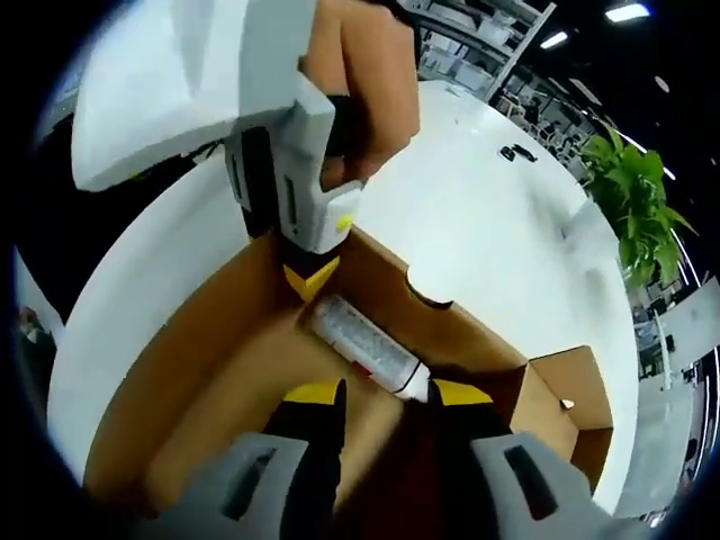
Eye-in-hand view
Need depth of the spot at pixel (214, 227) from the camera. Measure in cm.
Close to 20.4 cm.
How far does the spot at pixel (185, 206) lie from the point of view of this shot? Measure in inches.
That's 7.9 in.
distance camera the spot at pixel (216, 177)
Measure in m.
About 0.238 m.
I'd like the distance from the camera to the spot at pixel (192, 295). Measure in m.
0.090 m.
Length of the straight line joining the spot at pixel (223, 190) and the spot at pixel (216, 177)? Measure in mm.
I get 33 mm.
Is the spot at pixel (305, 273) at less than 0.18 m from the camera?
yes
